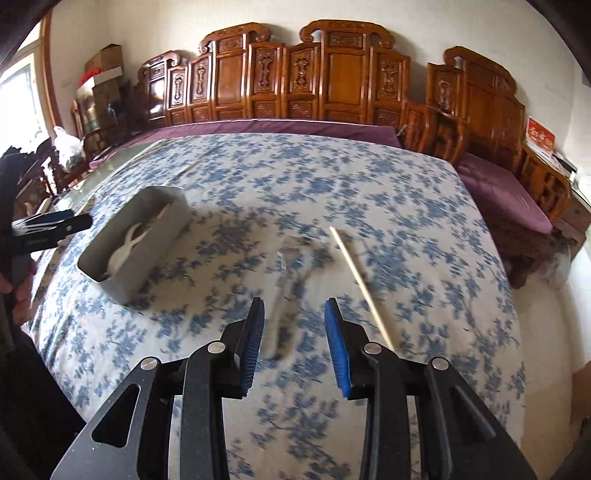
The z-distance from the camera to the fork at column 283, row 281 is 28cm.
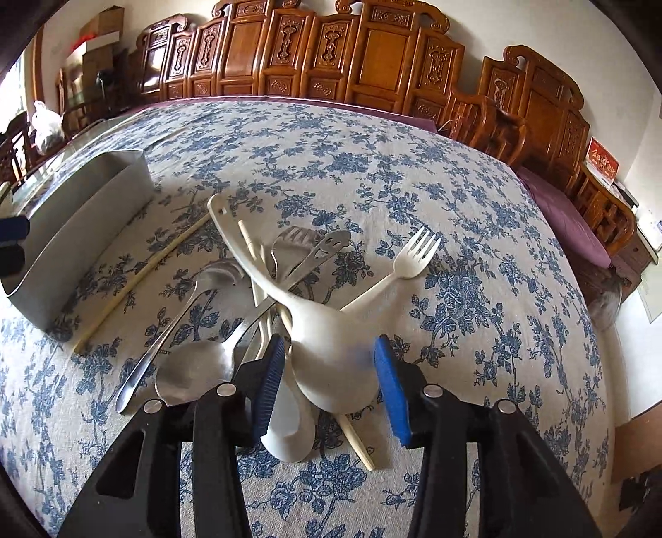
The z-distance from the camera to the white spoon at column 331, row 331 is 12cm.
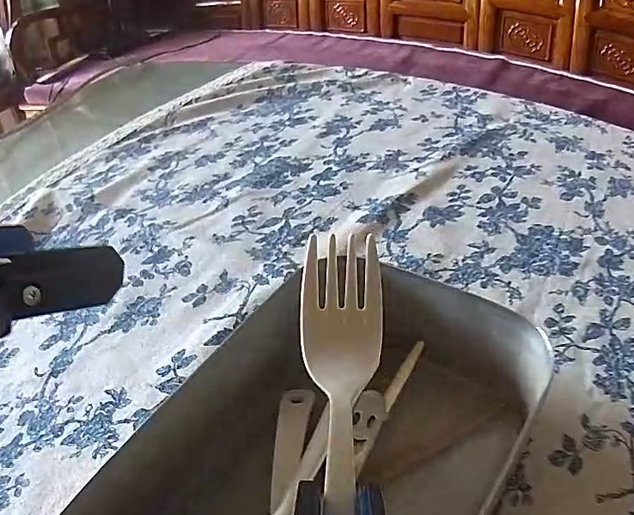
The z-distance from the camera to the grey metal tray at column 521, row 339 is 21cm.
